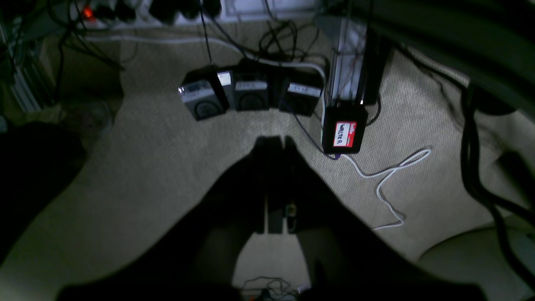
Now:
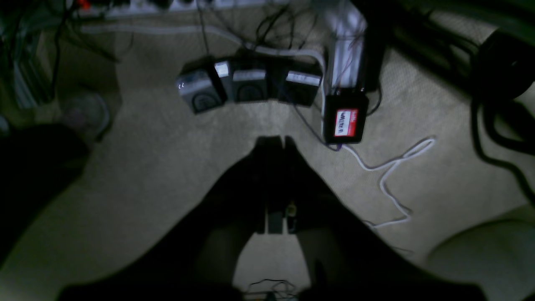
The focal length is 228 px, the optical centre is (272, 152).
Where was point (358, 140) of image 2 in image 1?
[356, 151]
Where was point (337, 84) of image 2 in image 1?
[338, 97]
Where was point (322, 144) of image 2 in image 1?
[321, 152]
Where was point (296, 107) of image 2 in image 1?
[296, 116]
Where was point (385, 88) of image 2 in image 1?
[385, 99]
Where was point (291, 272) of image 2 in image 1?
[287, 270]
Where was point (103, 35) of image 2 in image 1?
[107, 42]
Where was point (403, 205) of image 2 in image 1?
[398, 210]
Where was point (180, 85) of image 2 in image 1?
[183, 93]
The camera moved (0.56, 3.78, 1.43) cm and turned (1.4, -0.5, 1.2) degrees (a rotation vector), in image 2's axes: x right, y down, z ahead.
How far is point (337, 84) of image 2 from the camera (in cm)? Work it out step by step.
Match in image 1: (338, 97)
Lens distortion: small
Without the rotation = (338, 97) rotated by (-1.4, 0.5, -1.2) degrees = (339, 101)
Parallax in y = 101 - 84 = 17 px
Pixels from centre = 101 - 152 = -51 px
Depth = (focal length * move down - pixels from centre * move ahead) / parallax = (228 * 3.78 - (-51) * 1.43) / 17 = (861.84 - (-72.93)) / 17 = 934.77 / 17 = 55.0 cm
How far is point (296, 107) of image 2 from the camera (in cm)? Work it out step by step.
Match in image 1: (296, 116)
Lens distortion: small
Without the rotation = (296, 116) rotated by (-1.4, 0.5, -1.2) degrees = (297, 121)
Parallax in y = 121 - 107 = 14 px
Pixels from centre = 121 - 152 = -31 px
Depth = (focal length * move down - pixels from centre * move ahead) / parallax = (228 * 3.78 - (-31) * 1.43) / 14 = (861.84 - (-44.33)) / 14 = 906.17 / 14 = 64.7 cm
